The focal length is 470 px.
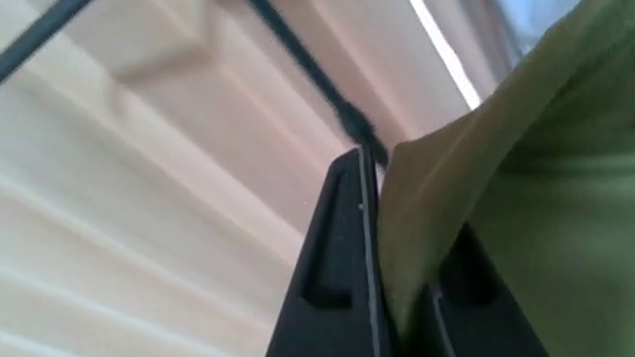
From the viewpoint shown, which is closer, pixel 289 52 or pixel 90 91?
pixel 289 52

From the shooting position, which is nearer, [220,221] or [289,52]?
[289,52]

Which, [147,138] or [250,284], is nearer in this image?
[147,138]

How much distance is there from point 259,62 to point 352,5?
0.16 m

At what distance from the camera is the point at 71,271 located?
892mm

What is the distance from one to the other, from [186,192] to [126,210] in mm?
105

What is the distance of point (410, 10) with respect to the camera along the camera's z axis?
67.9 cm

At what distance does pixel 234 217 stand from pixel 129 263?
219 mm

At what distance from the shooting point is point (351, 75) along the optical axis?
30.74 inches

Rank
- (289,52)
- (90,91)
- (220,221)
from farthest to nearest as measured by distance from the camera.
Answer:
(220,221) → (90,91) → (289,52)

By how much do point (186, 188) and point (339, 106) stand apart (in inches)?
15.25

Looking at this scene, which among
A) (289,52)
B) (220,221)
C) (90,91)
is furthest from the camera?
(220,221)

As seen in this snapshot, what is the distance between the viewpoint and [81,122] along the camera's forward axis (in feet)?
2.34

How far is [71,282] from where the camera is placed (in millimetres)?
911

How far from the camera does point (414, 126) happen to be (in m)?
0.86

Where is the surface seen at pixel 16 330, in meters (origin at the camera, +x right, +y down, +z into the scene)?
(-0.594, 0.301, 0.963)

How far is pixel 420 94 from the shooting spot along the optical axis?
80.1 cm

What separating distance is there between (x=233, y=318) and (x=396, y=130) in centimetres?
57.4

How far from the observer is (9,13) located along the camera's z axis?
58.5cm

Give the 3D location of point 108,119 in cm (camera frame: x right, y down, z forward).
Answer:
(-30.6, -8.7, 71.5)

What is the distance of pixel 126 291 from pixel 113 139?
1.184 ft

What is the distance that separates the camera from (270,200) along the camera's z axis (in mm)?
854

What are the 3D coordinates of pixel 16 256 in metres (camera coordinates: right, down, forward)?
(-0.522, 0.136, 0.848)
